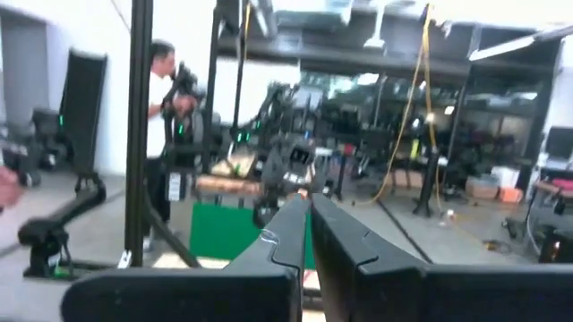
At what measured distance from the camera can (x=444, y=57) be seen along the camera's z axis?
4.275 m

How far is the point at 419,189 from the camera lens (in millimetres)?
4418

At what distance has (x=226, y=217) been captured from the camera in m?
1.734

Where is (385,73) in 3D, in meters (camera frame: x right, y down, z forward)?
(1.506, -1.279, 4.366)

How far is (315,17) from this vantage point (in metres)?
4.076

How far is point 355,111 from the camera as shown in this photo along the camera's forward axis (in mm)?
4431

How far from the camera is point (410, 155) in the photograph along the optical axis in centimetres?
436.3

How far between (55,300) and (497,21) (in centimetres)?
488.8

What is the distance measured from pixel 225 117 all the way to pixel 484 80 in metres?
3.877

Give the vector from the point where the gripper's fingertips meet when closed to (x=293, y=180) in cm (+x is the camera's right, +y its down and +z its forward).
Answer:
(0.6, 2.7, 50.3)

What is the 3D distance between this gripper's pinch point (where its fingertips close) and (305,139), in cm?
58.0

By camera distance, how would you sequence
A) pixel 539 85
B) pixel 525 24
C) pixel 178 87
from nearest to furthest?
pixel 178 87, pixel 525 24, pixel 539 85

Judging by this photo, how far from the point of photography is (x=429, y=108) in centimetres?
437.7

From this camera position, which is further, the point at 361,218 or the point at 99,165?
the point at 99,165

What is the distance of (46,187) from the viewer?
3.367m

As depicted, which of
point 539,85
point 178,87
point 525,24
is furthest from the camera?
point 539,85

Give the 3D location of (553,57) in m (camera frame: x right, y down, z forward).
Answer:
(3.871, -1.455, 4.147)

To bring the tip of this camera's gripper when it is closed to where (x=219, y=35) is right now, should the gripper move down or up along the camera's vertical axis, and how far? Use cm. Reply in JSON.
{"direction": "up", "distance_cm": 86.5}

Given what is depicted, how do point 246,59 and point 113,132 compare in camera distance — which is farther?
point 246,59

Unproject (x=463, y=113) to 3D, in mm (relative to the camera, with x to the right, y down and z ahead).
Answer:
(2700, -690, 4375)

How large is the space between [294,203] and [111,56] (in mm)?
4568

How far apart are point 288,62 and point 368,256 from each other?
15.205ft

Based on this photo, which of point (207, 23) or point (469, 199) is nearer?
point (207, 23)

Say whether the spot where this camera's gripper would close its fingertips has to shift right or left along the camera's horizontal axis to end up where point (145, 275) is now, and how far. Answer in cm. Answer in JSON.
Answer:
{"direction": "left", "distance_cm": 2.8}

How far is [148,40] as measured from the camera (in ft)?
2.309

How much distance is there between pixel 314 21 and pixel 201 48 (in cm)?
167.0

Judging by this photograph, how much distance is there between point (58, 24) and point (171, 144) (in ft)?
10.715
